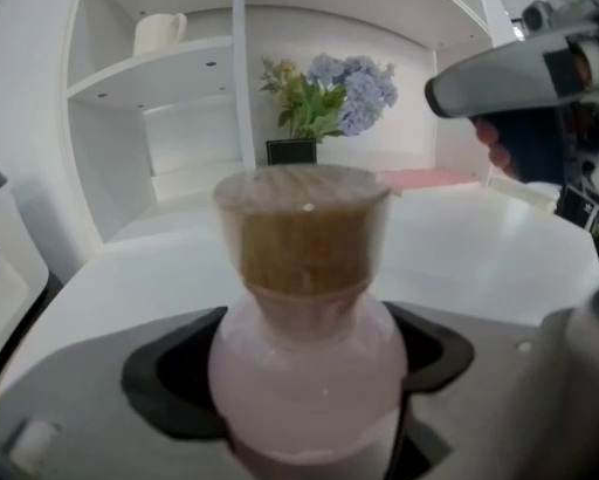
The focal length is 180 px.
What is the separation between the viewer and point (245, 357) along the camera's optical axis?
72 millimetres

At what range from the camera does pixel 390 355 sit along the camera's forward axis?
0.245 ft

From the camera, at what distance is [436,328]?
0.068 meters

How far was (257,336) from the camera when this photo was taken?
0.255 feet

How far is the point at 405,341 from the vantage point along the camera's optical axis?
0.079 m

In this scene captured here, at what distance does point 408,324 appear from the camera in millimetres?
77

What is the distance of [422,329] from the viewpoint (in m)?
0.070

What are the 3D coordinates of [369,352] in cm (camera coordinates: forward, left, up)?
(7.3, -3.2, -5.3)

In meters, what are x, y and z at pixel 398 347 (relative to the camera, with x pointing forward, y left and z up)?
(0.078, -0.050, -0.056)

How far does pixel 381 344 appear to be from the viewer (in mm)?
76

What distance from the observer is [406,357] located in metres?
0.077
